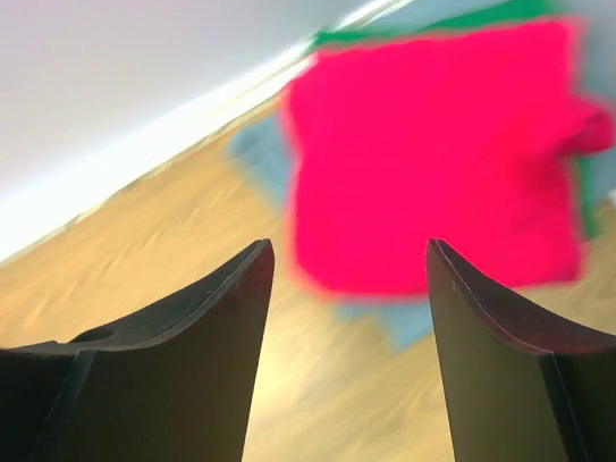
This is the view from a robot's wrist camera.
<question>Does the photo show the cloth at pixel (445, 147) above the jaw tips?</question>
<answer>yes</answer>
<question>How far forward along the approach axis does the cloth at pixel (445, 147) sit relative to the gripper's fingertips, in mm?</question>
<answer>144 millimeters</answer>
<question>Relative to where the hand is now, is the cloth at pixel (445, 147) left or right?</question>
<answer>right</answer>
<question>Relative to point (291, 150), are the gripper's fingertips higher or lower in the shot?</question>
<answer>lower</answer>
